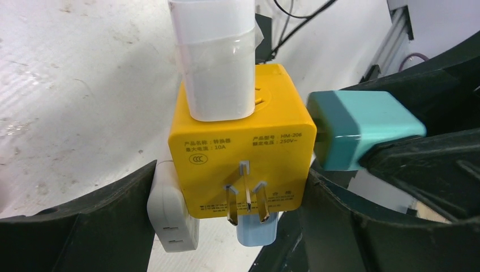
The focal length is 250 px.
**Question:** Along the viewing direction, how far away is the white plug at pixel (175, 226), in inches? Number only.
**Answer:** 4.4

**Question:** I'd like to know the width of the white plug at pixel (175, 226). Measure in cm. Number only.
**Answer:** 1.7

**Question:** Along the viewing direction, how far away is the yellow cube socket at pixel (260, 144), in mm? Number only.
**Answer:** 96

